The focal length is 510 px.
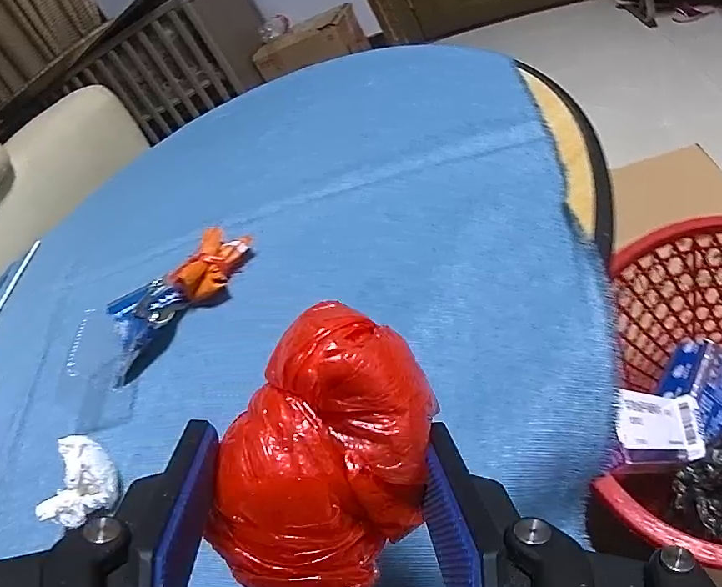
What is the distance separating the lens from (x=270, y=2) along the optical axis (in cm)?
239.9

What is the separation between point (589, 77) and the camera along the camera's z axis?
163.0 cm

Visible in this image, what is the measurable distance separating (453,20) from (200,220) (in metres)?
2.450

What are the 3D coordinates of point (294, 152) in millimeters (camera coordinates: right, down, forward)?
(-70, -152, 535)

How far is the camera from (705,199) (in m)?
0.477

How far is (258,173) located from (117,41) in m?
1.968

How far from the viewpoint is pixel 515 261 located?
0.947 ft

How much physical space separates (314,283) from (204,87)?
6.894ft

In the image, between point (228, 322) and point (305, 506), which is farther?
point (228, 322)

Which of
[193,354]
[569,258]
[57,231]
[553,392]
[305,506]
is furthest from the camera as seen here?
[57,231]

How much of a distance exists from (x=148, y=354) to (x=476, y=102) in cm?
36.3

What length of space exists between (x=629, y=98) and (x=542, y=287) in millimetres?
1556

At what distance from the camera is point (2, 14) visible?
2323 millimetres

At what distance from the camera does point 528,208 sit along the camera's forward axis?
1.035 ft

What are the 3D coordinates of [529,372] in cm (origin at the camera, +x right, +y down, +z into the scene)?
(8.1, 3.7, 23.5)

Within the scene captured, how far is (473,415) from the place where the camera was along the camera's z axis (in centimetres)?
23.1

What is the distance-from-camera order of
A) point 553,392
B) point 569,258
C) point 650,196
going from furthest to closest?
1. point 650,196
2. point 569,258
3. point 553,392

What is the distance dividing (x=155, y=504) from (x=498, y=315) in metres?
0.216

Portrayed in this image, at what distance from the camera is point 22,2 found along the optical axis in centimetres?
228.4

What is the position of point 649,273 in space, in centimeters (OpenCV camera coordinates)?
(20.6, -1.4, 32.4)

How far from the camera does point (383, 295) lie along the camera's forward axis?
0.315m

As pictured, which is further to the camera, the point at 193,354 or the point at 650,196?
the point at 650,196

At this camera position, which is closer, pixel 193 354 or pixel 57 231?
pixel 193 354
